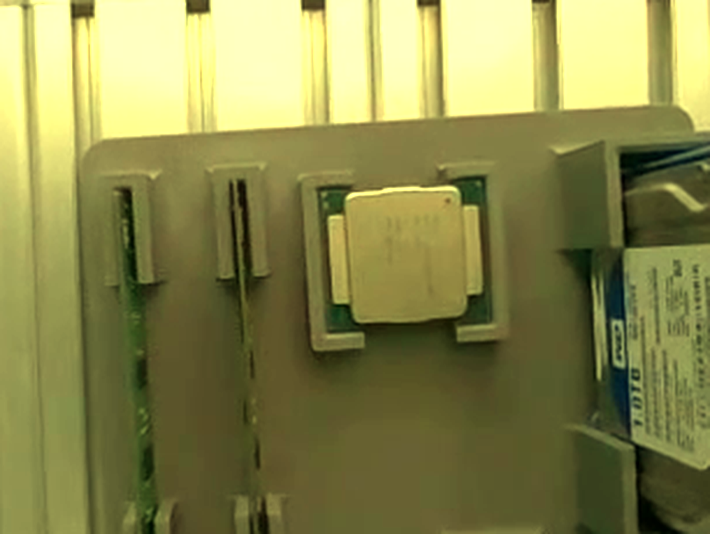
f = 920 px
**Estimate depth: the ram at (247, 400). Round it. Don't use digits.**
thirty centimetres

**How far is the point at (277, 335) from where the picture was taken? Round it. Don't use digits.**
thirty-one centimetres

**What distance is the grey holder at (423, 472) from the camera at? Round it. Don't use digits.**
thirty-one centimetres

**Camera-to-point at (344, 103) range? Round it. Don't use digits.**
thirty-two centimetres

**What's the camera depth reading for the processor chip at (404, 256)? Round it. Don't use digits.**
thirty centimetres

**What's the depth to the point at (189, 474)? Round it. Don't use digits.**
thirty centimetres

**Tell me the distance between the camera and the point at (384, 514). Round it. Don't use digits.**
thirty-one centimetres

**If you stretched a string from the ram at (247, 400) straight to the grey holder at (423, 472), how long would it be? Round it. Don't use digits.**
seven centimetres

